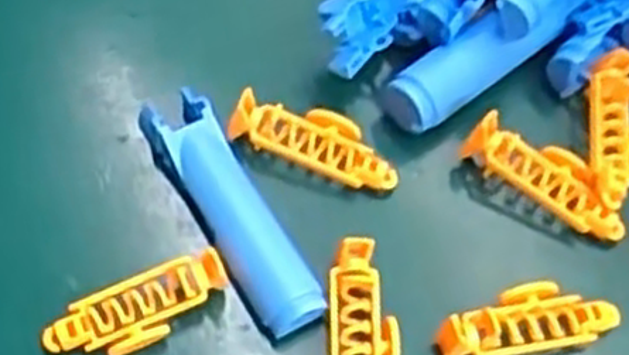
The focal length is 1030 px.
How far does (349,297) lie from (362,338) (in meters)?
0.011

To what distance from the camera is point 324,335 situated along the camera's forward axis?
272 mm

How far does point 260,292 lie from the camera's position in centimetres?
26.5

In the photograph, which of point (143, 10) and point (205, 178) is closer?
point (205, 178)

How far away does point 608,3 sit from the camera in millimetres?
314

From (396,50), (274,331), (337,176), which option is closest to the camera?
(274,331)

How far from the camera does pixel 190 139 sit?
0.284 metres

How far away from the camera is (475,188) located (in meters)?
0.308

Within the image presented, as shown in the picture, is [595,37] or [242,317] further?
[595,37]

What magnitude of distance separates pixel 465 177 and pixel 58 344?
0.418 ft

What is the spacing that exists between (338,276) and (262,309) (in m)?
0.022

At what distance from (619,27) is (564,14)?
0.64 inches

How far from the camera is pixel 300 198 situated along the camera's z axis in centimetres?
30.0

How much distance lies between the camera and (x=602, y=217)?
29.2 centimetres

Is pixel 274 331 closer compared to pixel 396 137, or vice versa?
pixel 274 331

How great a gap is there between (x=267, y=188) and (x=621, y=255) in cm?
10.2

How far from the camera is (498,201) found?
307 mm

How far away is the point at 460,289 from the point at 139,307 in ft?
0.293

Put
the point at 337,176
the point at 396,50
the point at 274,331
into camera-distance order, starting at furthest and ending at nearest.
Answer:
the point at 396,50
the point at 337,176
the point at 274,331

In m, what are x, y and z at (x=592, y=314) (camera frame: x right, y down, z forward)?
(0.073, 0.036, 0.276)

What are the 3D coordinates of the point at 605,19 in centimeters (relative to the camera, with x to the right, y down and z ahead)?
(8.5, -4.6, 31.3)

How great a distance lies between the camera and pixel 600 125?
0.302 meters

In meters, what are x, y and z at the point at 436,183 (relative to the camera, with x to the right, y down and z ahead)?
(0.036, 0.002, 0.308)
